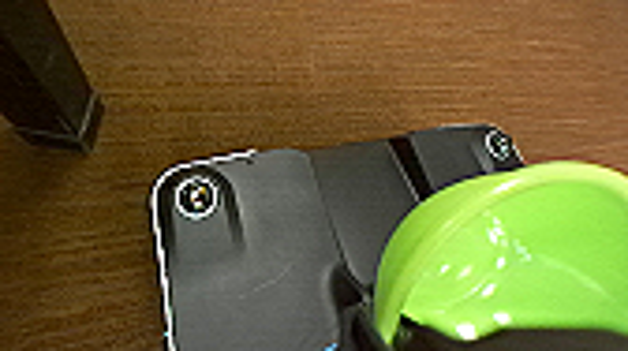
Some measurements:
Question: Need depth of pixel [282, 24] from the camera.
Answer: 87.5 cm

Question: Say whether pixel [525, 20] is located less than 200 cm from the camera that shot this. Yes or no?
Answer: yes

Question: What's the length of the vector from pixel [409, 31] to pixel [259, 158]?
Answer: 74.8 cm

